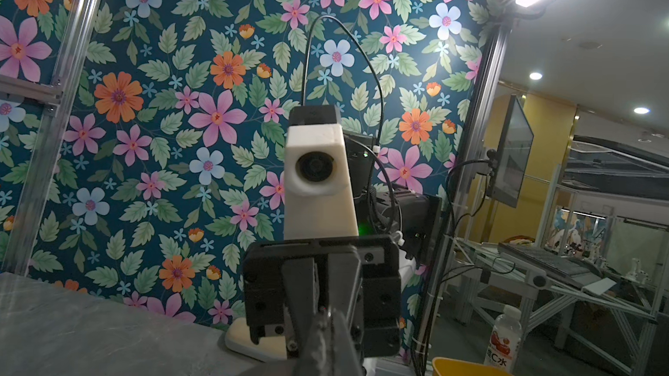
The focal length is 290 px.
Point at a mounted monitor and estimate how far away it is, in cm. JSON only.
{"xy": [517, 135], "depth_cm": 66.9}
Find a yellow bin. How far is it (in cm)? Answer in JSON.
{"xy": [456, 371], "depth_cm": 68.9}
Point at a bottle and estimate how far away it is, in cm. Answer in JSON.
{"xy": [505, 337], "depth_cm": 76.1}
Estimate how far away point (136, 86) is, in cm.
73.1
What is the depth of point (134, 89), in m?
0.731
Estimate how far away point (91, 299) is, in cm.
65.5
